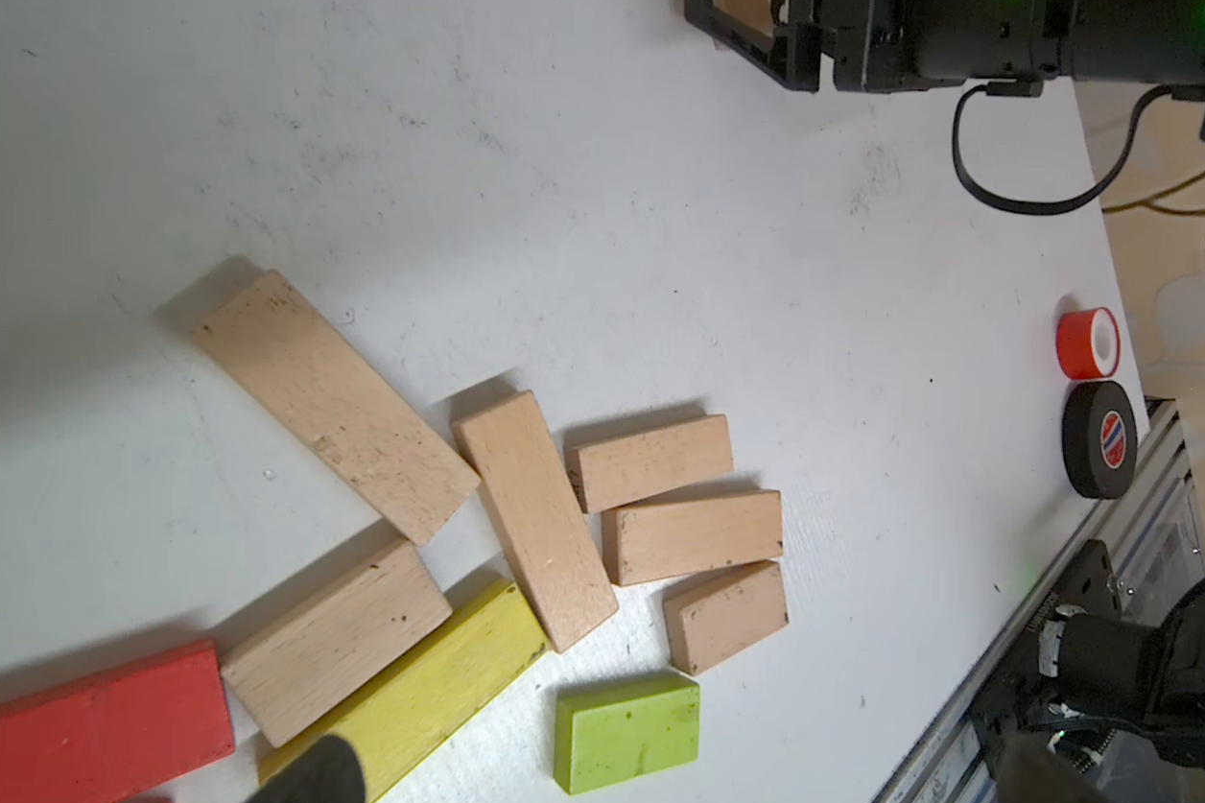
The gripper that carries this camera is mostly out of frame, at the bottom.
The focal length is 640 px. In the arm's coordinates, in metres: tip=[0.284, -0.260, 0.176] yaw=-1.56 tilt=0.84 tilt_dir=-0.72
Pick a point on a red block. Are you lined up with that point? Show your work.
Red block: pixel (9, 771)
Going straight down, the gripper lands at: (420, 618)
Error right in the picture ≈ -0.095 m
Error up in the picture ≈ -0.024 m
Picture right, in the arm's axes = (cos(yaw), sin(yaw)) = (cos(-1.56), sin(-1.56)) = (0.011, -1.000)
Picture up, in the arm's axes = (-sin(yaw), cos(yaw)) = (1.000, 0.011)
Move = error right × picture right + error up × picture up = -0.095 × (0.011, -1.000) + (-0.024) × (1.000, 0.011) = (-0.025, 0.095) m
Target = tip + move = (0.284, -0.260) + (-0.025, 0.095) = (0.259, -0.165) m
Length of the move = √((-0.025)² + 0.095²) = 0.098 m
Lined up (within 0.02 m)? 0.098 ≥ 0.02, so no
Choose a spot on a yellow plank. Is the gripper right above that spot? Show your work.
Yellow plank: pixel (406, 711)
Going straight down, the gripper lands at: (420, 618)
Error right in the picture ≈ -0.003 m
Error up in the picture ≈ -0.028 m
Picture right, in the arm's axes = (cos(yaw), sin(yaw)) = (cos(-1.56), sin(-1.56)) = (0.011, -1.000)
Picture up, in the arm's axes = (-sin(yaw), cos(yaw)) = (1.000, 0.011)
Move = error right × picture right + error up × picture up = -0.003 × (0.011, -1.000) + (-0.028) × (1.000, 0.011) = (-0.028, 0.003) m
Target = tip + move = (0.284, -0.260) + (-0.028, 0.003) = (0.256, -0.257) m
Length of the move = √((-0.028)² + 0.003²) = 0.028 m
Lined up (within 0.02 m)? 0.028 ≥ 0.02, so no
